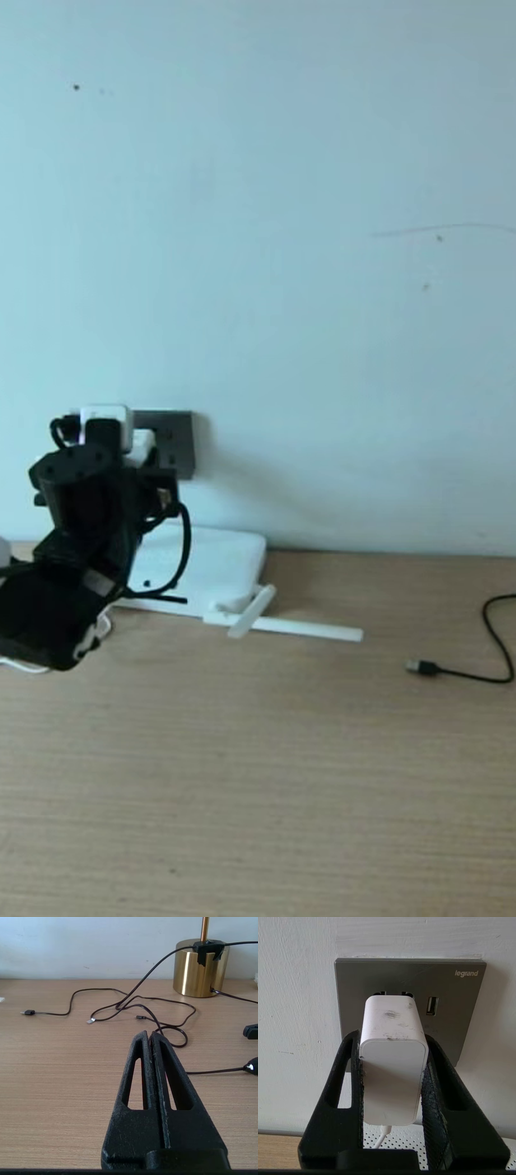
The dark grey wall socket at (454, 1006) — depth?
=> roughly 144 mm
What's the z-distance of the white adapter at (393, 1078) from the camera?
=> roughly 111 mm
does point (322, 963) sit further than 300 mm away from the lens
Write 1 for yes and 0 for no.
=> 0
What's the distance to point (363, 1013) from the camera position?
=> roughly 146 mm
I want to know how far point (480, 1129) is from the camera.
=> roughly 73 mm
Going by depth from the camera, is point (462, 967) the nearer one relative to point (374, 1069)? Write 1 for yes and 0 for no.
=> 0
